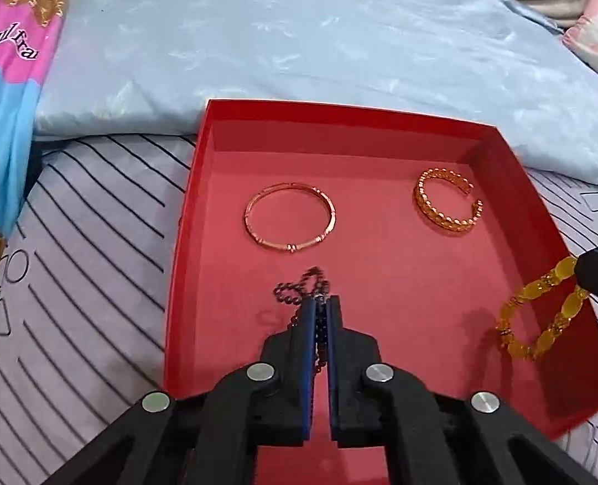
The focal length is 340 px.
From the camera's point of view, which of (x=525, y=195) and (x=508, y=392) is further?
(x=525, y=195)

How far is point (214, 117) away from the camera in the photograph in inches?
8.92

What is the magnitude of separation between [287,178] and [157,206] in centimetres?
9.6

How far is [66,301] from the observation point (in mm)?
174

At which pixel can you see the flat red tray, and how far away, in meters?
(187, 257), 0.169 meters

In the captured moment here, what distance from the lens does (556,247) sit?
0.607 feet

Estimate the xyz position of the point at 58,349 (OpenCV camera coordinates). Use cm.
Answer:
(-14.2, 6.6, 15.7)

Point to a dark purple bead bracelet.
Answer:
(301,287)

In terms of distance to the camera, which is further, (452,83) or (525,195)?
(452,83)

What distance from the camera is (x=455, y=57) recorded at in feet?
1.152

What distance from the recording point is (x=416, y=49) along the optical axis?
1.114 feet

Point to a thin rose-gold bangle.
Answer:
(290, 217)

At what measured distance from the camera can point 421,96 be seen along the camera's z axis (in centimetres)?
28.1

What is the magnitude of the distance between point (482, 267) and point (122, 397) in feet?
0.807

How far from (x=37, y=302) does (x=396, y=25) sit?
0.493 m

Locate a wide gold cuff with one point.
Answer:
[447,201]

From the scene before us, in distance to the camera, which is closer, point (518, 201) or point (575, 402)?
point (575, 402)

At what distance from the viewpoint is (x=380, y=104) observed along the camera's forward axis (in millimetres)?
262

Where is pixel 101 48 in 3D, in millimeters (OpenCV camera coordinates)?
(-206, -191, 261)

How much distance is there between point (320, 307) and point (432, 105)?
0.244 meters

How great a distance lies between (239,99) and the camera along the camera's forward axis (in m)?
0.238
